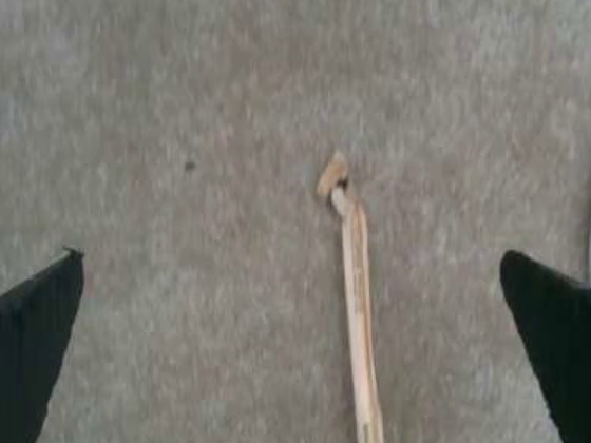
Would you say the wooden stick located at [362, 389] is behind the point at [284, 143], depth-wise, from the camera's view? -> No.
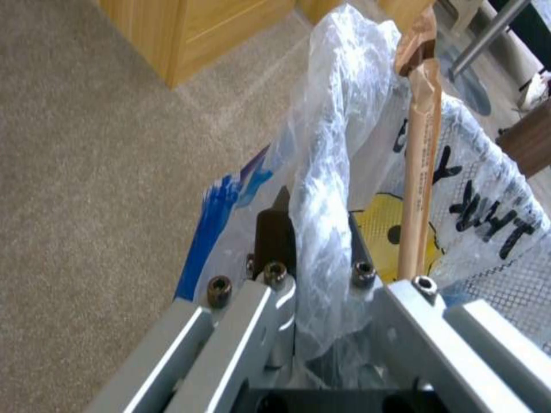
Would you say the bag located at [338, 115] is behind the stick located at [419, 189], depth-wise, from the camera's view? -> No.
